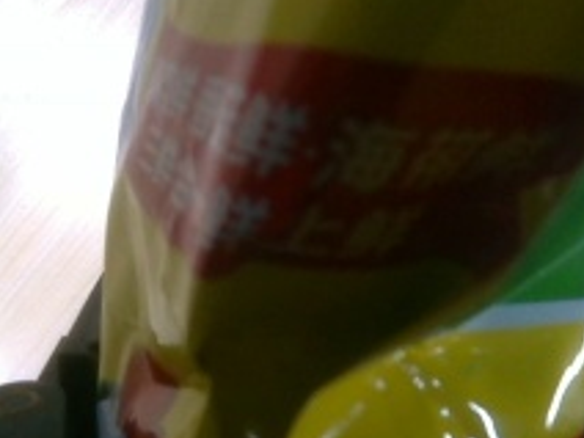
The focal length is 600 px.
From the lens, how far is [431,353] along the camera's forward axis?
0.202 feet

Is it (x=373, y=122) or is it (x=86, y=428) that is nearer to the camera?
(x=373, y=122)

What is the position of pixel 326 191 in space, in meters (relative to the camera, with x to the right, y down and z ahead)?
(0.003, -0.002, 0.052)

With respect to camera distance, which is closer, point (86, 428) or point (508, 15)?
point (508, 15)

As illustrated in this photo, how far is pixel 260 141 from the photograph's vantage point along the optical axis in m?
0.051

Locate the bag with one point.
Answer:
[362,271]

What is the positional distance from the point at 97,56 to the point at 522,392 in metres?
0.289

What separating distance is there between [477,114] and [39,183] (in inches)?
13.26

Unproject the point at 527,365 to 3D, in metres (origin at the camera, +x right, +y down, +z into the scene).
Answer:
(0.024, 0.015, 0.063)

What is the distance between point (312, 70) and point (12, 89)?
25.2 centimetres

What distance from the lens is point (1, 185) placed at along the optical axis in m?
0.307

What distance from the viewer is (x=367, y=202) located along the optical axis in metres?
0.053

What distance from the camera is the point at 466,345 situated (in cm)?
6.2

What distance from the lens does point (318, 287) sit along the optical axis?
5.6 centimetres

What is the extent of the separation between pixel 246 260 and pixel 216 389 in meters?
0.014

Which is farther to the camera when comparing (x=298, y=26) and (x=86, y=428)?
(x=86, y=428)

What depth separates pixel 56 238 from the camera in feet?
1.285

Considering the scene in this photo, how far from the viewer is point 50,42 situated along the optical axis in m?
0.262
